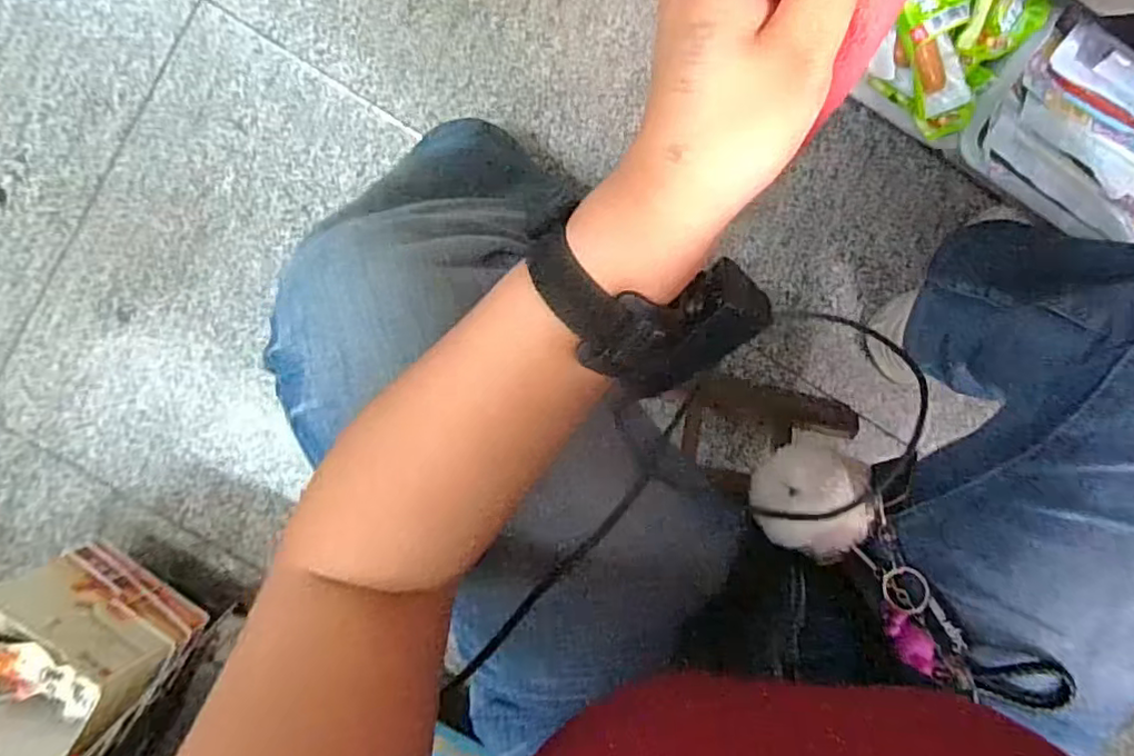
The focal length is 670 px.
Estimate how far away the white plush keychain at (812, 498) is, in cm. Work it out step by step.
Edges: (817, 439), (817, 562)
Actual size ≈ 9.2 cm
Size in pixels = 562 − 439 = 123 px
Depth = focal length × actual size ÷ size in pixels = 670 × 9.2 ÷ 123 = 50.1 cm
